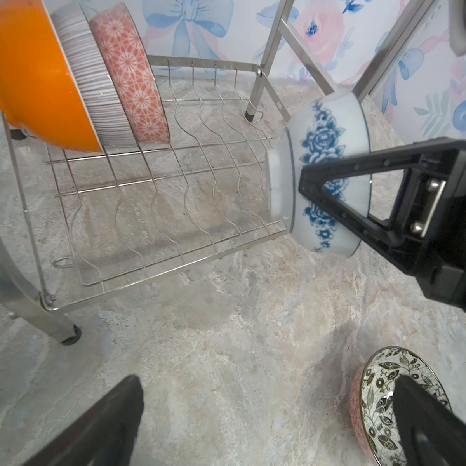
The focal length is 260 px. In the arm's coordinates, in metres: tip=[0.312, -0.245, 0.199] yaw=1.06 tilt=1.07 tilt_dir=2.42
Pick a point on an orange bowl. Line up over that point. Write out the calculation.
Orange bowl: at (21, 66)
Spot straight below the gripper: (197, 407)
Error right in the picture: about -0.166 m
Error up in the picture: about 0.189 m
Picture right, in the arm's axes = (cos(yaw), sin(yaw)) = (cos(1.06), sin(1.06)) = (0.489, 0.872)
Picture up, in the arm's axes = (-sin(yaw), cos(yaw)) = (-0.872, 0.489)
Move = error right * picture right + error up * picture up = -0.166 * (0.489, 0.872) + 0.189 * (-0.872, 0.489) = (-0.246, -0.052) m
Target = tip + move = (0.312, -0.245) + (-0.246, -0.052) = (0.066, -0.297) m
Distance to move = sqrt((-0.246)^2 + (-0.052)^2) = 0.251 m
Lined up before moving (within 0.02 m)? 0.251 >= 0.02, so no
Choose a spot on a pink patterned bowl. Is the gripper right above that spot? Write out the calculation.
Pink patterned bowl: at (112, 25)
Spot straight below the gripper: (197, 407)
Error right in the picture: about -0.123 m
Error up in the picture: about 0.246 m
Picture right, in the arm's axes = (cos(yaw), sin(yaw)) = (cos(1.06), sin(1.06)) = (0.489, 0.872)
Picture up, in the arm's axes = (-sin(yaw), cos(yaw)) = (-0.872, 0.489)
Move = error right * picture right + error up * picture up = -0.123 * (0.489, 0.872) + 0.246 * (-0.872, 0.489) = (-0.275, 0.013) m
Target = tip + move = (0.312, -0.245) + (-0.275, 0.013) = (0.037, -0.232) m
Distance to move = sqrt((-0.275)^2 + 0.013^2) = 0.275 m
Lined up (within 0.02 m)? 0.275 >= 0.02, so no
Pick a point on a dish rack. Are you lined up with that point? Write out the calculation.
Dish rack: at (156, 209)
Spot straight below the gripper: (197, 407)
Error right in the picture: about -0.076 m
Error up in the picture: about 0.193 m
Picture right, in the arm's axes = (cos(yaw), sin(yaw)) = (cos(1.06), sin(1.06)) = (0.489, 0.872)
Picture up, in the arm's axes = (-sin(yaw), cos(yaw)) = (-0.872, 0.489)
Move = error right * picture right + error up * picture up = -0.076 * (0.489, 0.872) + 0.193 * (-0.872, 0.489) = (-0.205, 0.028) m
Target = tip + move = (0.312, -0.245) + (-0.205, 0.028) = (0.107, -0.217) m
Distance to move = sqrt((-0.205)^2 + 0.028^2) = 0.207 m
Lined up (within 0.02 m)? 0.207 >= 0.02, so no
